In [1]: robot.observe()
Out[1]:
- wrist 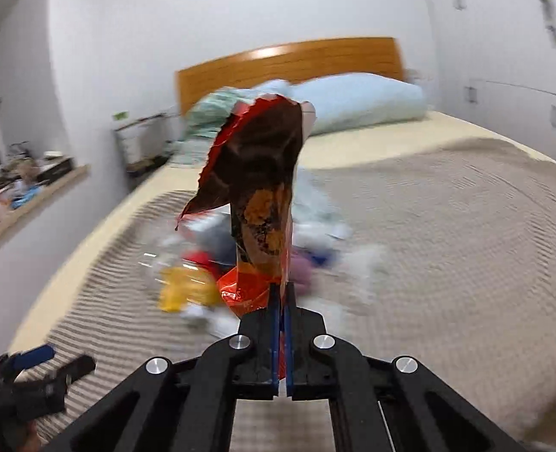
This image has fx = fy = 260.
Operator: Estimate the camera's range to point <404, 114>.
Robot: about 1.243 m
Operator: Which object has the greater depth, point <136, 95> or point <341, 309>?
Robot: point <136, 95>
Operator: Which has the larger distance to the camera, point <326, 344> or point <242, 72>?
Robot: point <242, 72>
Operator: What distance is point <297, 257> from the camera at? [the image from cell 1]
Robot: about 0.395 m
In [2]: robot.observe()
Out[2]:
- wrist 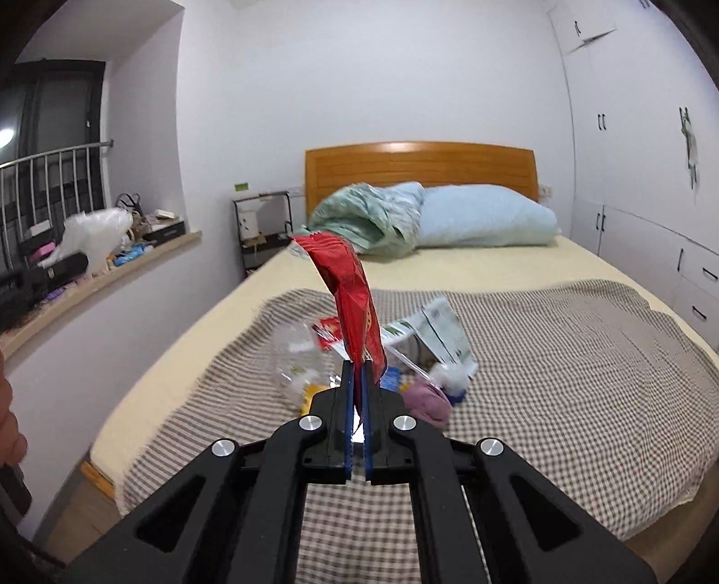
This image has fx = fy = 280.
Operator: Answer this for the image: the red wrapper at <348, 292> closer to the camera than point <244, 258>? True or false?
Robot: true
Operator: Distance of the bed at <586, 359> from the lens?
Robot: about 0.483 m
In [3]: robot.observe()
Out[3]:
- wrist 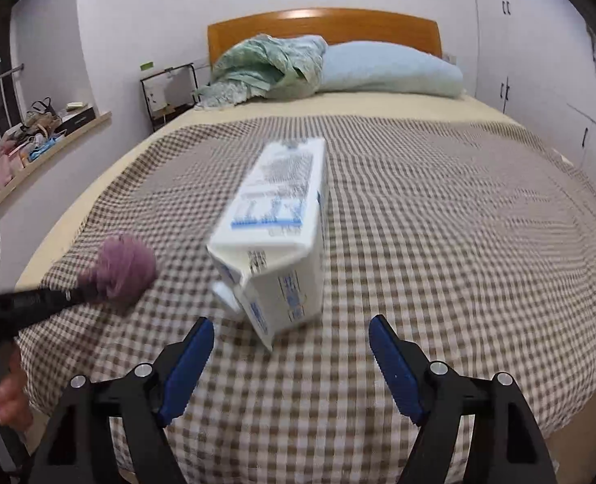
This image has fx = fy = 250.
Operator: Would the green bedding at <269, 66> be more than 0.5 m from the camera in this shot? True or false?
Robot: true
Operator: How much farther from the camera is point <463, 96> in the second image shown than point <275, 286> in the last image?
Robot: 1.461 m
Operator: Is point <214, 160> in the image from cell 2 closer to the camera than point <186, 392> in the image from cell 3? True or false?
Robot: false
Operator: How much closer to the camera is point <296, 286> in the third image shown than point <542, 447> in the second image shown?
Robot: 0.160 m
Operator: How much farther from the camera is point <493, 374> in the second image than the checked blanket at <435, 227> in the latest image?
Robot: 0.224 m
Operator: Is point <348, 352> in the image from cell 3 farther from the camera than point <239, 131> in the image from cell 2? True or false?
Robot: false
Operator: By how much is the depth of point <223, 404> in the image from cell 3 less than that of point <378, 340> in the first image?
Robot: 0.121 m
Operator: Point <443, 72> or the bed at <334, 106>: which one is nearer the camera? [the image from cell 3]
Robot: the bed at <334, 106>
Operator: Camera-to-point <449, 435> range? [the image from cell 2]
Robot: about 0.379 m
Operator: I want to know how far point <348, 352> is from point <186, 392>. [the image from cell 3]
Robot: about 0.138 m
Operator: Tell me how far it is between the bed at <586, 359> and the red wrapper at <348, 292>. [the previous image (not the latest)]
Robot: about 0.663 m
